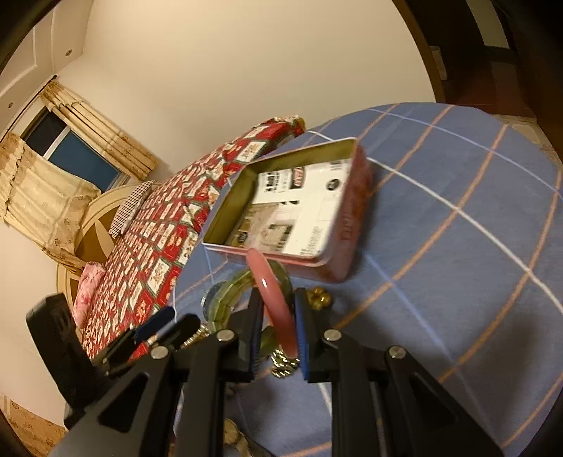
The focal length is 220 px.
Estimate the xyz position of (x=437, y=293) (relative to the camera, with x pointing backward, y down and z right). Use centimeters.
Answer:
(-12.2, 4.0, 11.9)

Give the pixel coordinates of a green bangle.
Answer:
[232, 292]

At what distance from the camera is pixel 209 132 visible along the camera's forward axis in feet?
6.28

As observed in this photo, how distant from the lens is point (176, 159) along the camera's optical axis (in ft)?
7.17

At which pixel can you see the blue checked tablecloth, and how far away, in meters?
(457, 229), 0.131 meters

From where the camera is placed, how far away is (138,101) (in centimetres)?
168.7

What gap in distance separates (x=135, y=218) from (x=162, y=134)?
119.9cm

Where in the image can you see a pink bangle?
(273, 302)

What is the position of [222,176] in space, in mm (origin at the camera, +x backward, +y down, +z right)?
(-500, -155, -129)

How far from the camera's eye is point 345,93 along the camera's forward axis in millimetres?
1080

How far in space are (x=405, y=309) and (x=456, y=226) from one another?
83 mm

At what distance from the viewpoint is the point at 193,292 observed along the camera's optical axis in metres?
0.31

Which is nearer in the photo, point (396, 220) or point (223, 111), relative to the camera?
point (396, 220)

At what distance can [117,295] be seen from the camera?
0.70 metres

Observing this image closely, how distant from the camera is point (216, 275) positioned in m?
0.31

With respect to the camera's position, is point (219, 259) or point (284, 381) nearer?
point (284, 381)

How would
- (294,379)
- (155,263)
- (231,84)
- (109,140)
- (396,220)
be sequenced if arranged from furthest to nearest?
(109,140) > (231,84) > (155,263) > (396,220) > (294,379)

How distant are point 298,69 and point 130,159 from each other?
1.76m

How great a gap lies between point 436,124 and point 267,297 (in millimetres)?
277

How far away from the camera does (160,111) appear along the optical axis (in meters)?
1.79
